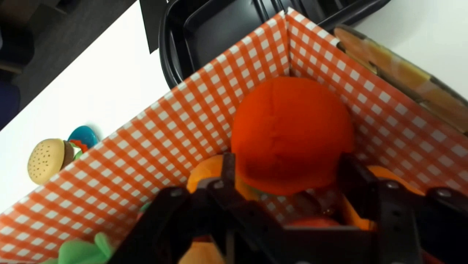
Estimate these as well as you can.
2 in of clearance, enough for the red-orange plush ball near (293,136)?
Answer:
No.
